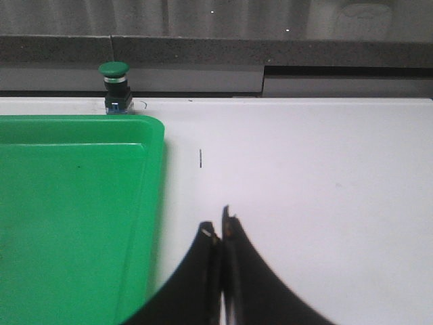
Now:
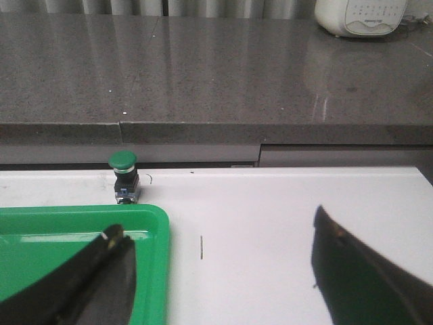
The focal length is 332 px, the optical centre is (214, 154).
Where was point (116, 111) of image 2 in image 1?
[107, 29]
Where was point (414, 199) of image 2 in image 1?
[430, 121]
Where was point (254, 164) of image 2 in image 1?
[257, 96]
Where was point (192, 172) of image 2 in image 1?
[190, 100]
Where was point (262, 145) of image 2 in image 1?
[265, 69]
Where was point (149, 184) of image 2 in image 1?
[144, 109]
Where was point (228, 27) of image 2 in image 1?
out of view
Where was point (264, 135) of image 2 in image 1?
[268, 55]
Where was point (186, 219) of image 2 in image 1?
[184, 135]
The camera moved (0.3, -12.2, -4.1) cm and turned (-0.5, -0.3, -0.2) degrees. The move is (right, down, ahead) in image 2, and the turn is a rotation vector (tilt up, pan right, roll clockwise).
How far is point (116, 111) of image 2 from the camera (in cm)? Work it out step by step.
Same point in image 1: (107, 29)
Lens distortion: small
Corrected for the turn = (107, 29) rotated by (0.5, 0.3, 0.2) degrees = (109, 26)
Parallax in y = 26 - 111 = -85 px
Pixels from centre = 26 - 154 = -128 px
Depth = (focal length · move down - pixels from centre · move ahead) / parallax = (332 · (-12.2) - (-128) · (-4.1)) / (-85) = (-4050.4 - 524.8) / (-85) = -4575.2 / (-85) = 53.8 cm
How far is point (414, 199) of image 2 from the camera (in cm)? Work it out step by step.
Same point in image 1: (430, 121)
Lens distortion: small
Corrected for the turn = (430, 121) rotated by (0.5, 0.3, 0.2) degrees = (433, 119)
Parallax in y = 119 - 199 = -80 px
Pixels from centre = 119 - 154 = -35 px
Depth = (focal length · move down - pixels from centre · move ahead) / parallax = (332 · (-12.2) - (-35) · (-4.1)) / (-80) = (-4050.4 - 143.5) / (-80) = -4193.9 / (-80) = 52.4 cm
